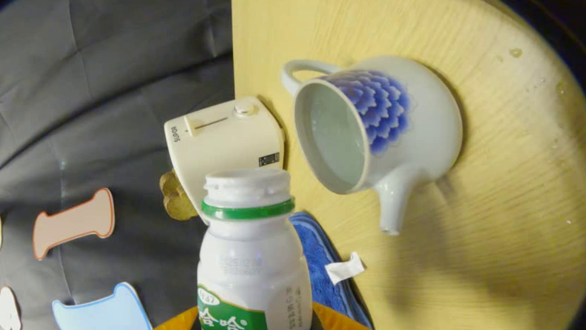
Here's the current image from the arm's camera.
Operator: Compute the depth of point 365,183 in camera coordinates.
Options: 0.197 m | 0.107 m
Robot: 0.107 m
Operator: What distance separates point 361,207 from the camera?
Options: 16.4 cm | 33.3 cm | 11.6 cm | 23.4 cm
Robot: 23.4 cm
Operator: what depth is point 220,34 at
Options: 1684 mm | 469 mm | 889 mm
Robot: 469 mm
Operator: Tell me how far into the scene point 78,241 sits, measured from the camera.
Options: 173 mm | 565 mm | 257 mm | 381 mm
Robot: 381 mm
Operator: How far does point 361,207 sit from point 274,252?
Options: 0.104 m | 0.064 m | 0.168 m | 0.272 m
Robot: 0.168 m
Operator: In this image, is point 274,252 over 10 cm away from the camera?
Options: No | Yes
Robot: No
